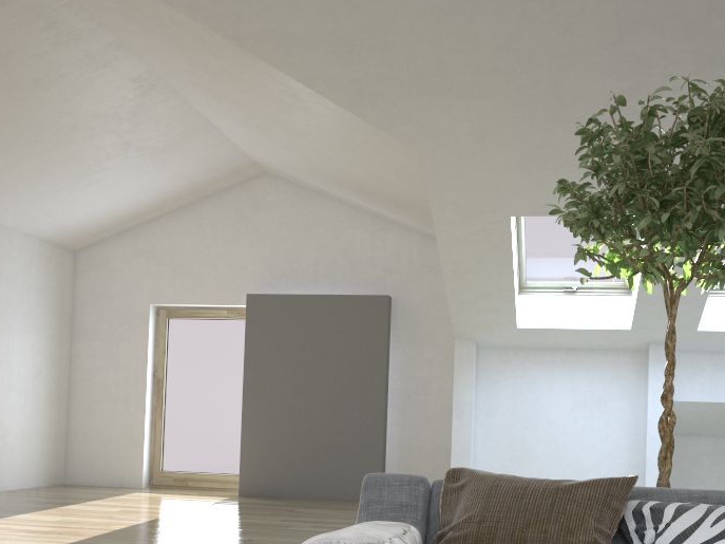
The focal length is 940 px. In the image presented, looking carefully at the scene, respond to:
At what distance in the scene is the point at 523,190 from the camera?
23.1 feet

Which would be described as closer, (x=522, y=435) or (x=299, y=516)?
(x=299, y=516)

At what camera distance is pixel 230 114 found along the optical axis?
27.8ft

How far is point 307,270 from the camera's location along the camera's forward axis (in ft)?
35.2

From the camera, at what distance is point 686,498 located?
260 centimetres

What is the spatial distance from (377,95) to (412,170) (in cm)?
122

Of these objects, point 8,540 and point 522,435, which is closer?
point 8,540

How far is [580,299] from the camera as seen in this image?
29.0ft

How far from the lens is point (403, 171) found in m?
7.67

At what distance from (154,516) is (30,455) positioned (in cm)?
312

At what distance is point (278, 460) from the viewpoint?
1010 centimetres

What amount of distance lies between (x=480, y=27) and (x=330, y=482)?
5.68 m

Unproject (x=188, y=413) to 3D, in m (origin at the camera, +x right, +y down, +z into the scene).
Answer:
(-2.06, 1.66, 10.96)

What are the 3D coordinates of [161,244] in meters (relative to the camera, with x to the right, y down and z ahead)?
(-2.34, -0.31, 11.13)

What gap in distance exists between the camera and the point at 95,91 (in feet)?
26.4

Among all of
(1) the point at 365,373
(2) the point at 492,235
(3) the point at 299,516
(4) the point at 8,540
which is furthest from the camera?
(1) the point at 365,373

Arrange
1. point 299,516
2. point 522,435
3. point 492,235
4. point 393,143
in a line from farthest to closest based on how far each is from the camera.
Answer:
point 522,435
point 299,516
point 492,235
point 393,143

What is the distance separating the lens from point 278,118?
7775 mm

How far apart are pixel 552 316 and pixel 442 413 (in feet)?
6.36

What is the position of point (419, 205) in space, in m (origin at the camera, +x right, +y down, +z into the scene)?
(0.53, -0.61, 8.86)

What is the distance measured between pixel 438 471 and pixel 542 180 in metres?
4.24

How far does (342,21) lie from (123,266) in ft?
20.2
